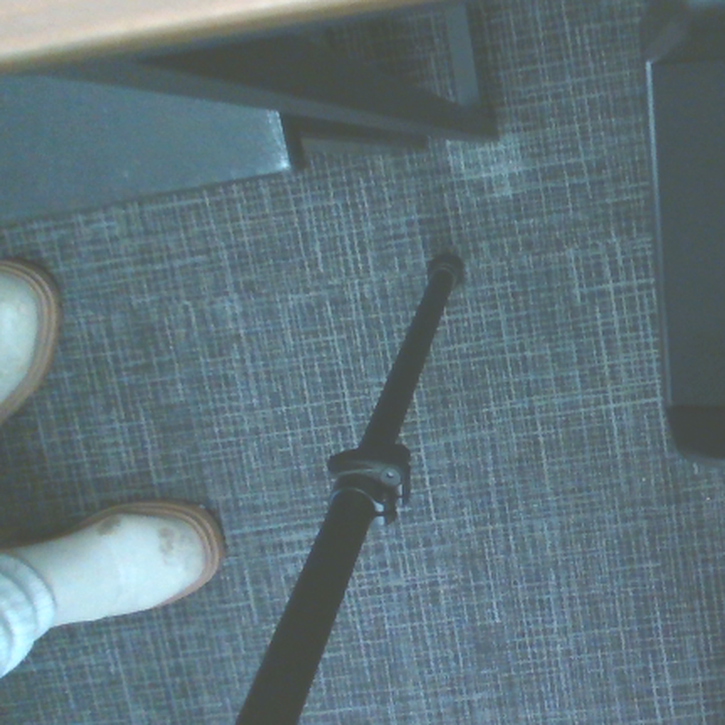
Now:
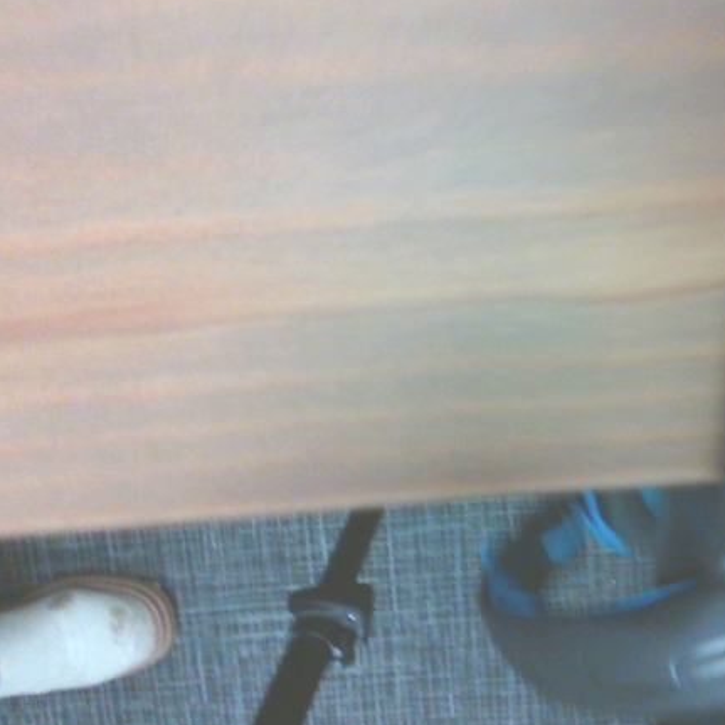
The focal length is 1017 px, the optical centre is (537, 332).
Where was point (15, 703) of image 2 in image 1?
[72, 634]
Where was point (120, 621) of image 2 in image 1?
[168, 542]
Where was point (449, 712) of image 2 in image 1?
[495, 619]
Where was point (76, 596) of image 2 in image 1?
[124, 520]
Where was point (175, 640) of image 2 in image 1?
[223, 561]
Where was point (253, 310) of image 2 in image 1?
out of view
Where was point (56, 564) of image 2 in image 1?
[103, 494]
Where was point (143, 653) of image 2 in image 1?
[193, 574]
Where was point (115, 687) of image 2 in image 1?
[167, 613]
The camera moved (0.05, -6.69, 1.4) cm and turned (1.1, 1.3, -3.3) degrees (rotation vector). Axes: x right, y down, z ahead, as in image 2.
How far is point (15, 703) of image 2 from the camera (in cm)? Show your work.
Match in image 1: (72, 634)
Lens distortion: small
With the camera's turn undone = (72, 634) rotated by (-1.1, -1.3, 3.3) degrees = (24, 630)
Shift in y = 630 − 703 = -73 px
Pixels from centre = 630 − 332 = 298 px
Depth = (focal length × move down − pixels from centre × move ahead) ÷ shift = (1017 × (-6.69) − 298 × 1.4) ÷ (-73) = (-6803.73 − 417.2) ÷ (-73) = -7220.93 ÷ (-73) = 98.9 cm
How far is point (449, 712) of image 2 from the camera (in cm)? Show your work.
Match in image 1: (495, 619)
Lens distortion: small
With the camera's turn undone = (495, 619) rotated by (-1.1, -1.3, 3.3) degrees = (454, 637)
Shift in y = 637 − 712 = -75 px
Pixels from centre = 637 − 332 = 305 px
Depth = (focal length × move down − pixels from centre × move ahead) ÷ shift = (1017 × (-6.69) − 305 × 1.4) ÷ (-75) = (-6803.73 − 427) ÷ (-75) = -7230.73 ÷ (-75) = 96.4 cm
